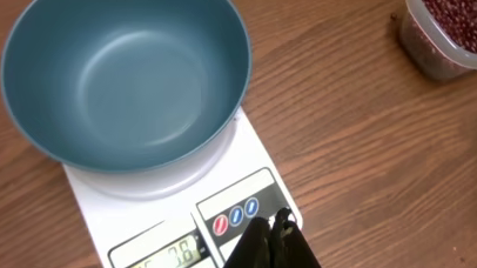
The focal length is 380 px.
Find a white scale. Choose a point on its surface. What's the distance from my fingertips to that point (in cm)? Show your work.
Where the fingertips would meet: at (273, 237), depth ≈ 9.5 cm
White scale: at (167, 222), depth ≈ 29.8 cm
Ahead = object depth − fingertip depth = 29.8 − 9.5 = 20.3 cm
Right of the fingertips ≈ -8.5 cm
Down from the fingertips ≈ 6.0 cm
Total distance = √(ahead² + right² + down²) = √(20.3² + (-8.5)² + 6.0²) = 22.8 cm
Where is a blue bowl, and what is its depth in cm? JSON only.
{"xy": [128, 61], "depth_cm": 32.3}
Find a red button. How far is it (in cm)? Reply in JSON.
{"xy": [222, 222], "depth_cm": 30.6}
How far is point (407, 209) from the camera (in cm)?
35.0
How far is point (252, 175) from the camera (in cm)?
32.2
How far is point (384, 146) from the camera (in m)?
0.372
